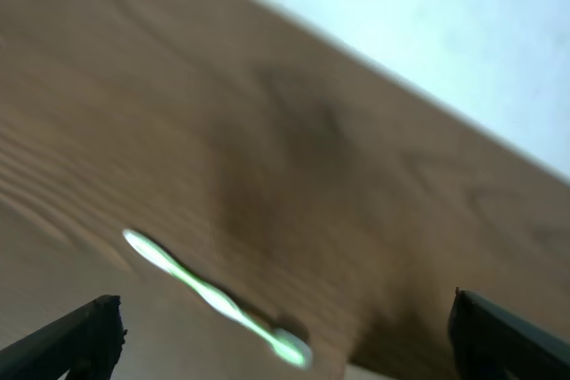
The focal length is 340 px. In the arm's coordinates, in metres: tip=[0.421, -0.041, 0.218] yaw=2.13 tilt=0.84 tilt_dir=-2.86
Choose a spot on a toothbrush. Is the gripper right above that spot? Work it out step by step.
Toothbrush: pixel (291, 348)
Where the gripper would land: (201, 311)
Gap right in the picture ≈ 0.075 m
Gap up in the picture ≈ -0.029 m
Picture right, in the arm's axes = (cos(yaw), sin(yaw)) = (cos(2.13), sin(2.13)) = (-0.531, 0.848)
Picture up, in the arm's axes = (-sin(yaw), cos(yaw)) = (-0.848, -0.531)
Move = gap right · picture right + gap up · picture up = 0.075 · (-0.531, 0.848) + (-0.029) · (-0.848, -0.531) = (-0.015, 0.079) m
Target = tip + move = (0.421, -0.041) + (-0.015, 0.079) = (0.406, 0.038) m
Distance to move = √((-0.015)² + 0.079²) = 0.080 m
Lined up (within 0.02 m)? 0.080 ≥ 0.02, so no
